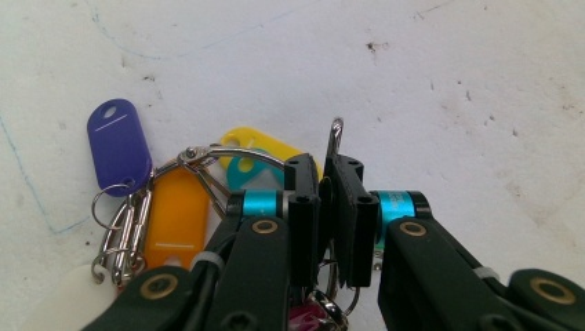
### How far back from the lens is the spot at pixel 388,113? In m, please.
0.150 meters.

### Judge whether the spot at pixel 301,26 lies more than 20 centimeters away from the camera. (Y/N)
N

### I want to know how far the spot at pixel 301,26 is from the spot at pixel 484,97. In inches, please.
approx 4.2 inches

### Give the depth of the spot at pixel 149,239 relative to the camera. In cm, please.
Estimated at 11.2 centimeters.

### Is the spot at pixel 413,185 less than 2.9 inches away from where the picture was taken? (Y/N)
N

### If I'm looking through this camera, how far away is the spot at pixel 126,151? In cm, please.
Depth: 12.0 centimeters.

